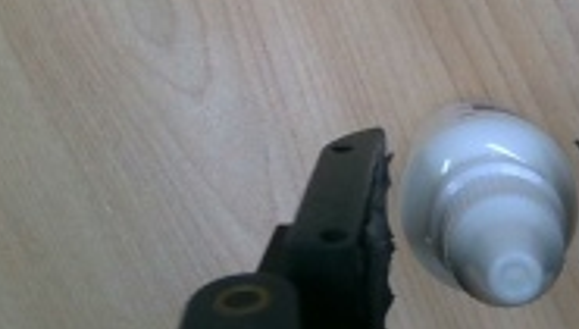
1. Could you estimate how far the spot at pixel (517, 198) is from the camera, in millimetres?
87 millimetres
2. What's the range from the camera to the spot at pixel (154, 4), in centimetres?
16.5 centimetres
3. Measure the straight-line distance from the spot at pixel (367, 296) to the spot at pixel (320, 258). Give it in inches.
0.3 inches
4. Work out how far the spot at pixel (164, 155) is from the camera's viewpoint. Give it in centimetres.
17.1 centimetres
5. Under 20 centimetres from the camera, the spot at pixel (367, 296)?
Yes
